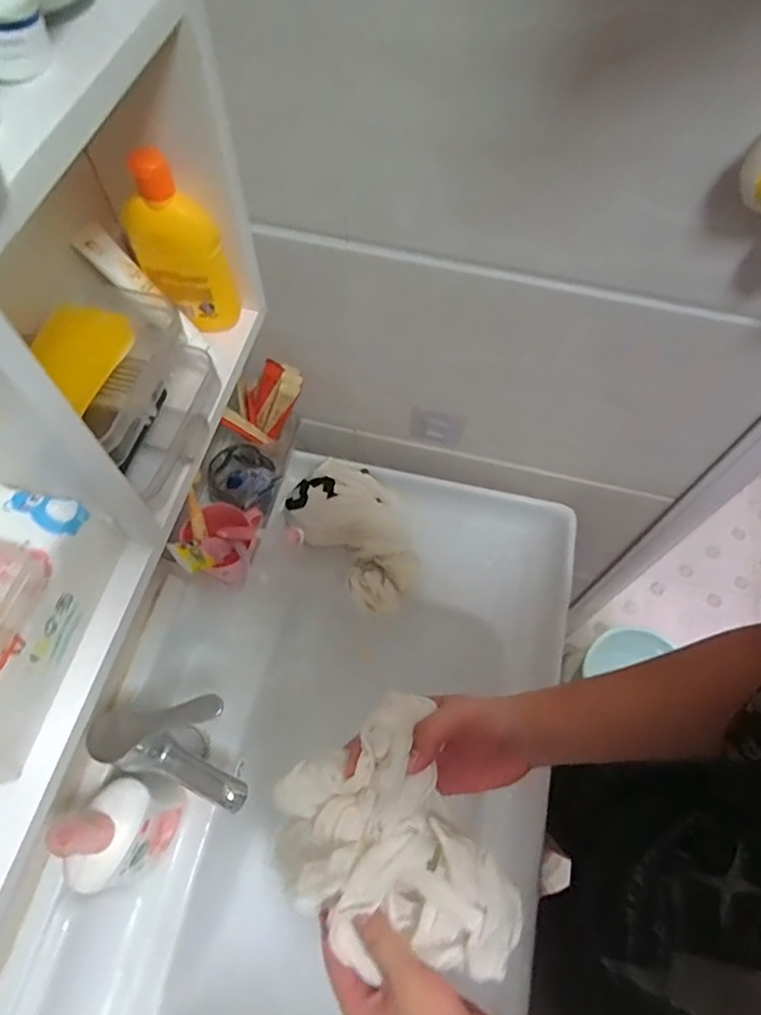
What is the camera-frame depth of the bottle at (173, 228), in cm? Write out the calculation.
Edge pixels: (128, 163), (241, 309)
Physical size across the line of sight ≈ 13.5 cm
Apparent size = sqrt((241 - 128)^2 + (309 - 163)^2) = 185 px
Focal length ≈ 590 px
Depth = focal length * physical size / apparent size = 590 * 13.5 / 185 = 43.1 cm
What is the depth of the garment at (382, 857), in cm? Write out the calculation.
Edge pixels: (378, 706), (499, 982)
Physical size across the line of sight ≈ 22.3 cm
Apparent size = sqrt((499 - 378)^2 + (982 - 706)^2) = 301 px
Depth = focal length * physical size / apparent size = 590 * 22.3 / 301 = 43.7 cm
